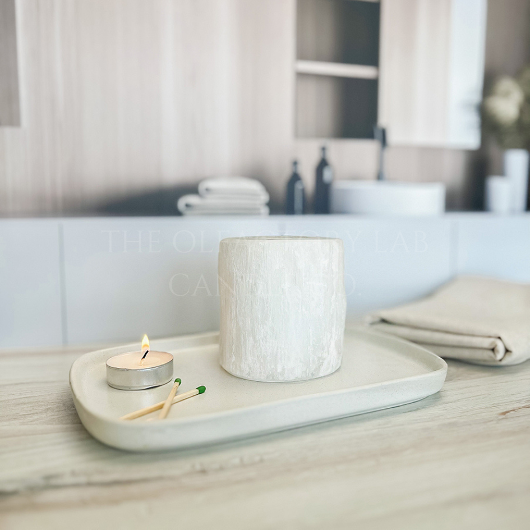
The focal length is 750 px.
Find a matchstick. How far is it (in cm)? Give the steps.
Pixel: (161, 404)
Opposite edges: (120, 419), (204, 388)
Span in the image = sqrt((204 - 120)**2 + (419 - 388)**2) = 90 px
Physical span ~ 4.6 cm
Distance = focal length * physical span / span in the image = 750 * 4.6 / 90 = 38.3 cm
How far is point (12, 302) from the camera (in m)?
0.579
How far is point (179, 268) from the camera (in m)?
0.616
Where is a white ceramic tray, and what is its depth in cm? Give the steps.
Pixel: (244, 398)
Opposite edges: (78, 409), (446, 373)
Span in the image = sqrt((446 - 78)**2 + (409 - 373)**2) = 370 px
Physical span ~ 20.2 cm
Distance = focal length * physical span / span in the image = 750 * 20.2 / 370 = 40.9 cm
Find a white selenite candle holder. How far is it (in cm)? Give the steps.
Pixel: (281, 307)
Opposite edges: (279, 381), (284, 236)
Span in the image = sqrt((284 - 279)**2 + (381 - 236)**2) = 145 px
Physical span ~ 8.2 cm
Distance = focal length * physical span / span in the image = 750 * 8.2 / 145 = 42.4 cm
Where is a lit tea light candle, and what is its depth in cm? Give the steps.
Pixel: (139, 368)
Opposite edges: (106, 374), (172, 363)
Span in the image = sqrt((172 - 106)**2 + (374 - 363)**2) = 67 px
Physical span ~ 3.8 cm
Distance = focal length * physical span / span in the image = 750 * 3.8 / 67 = 42.5 cm
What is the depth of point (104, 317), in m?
0.603
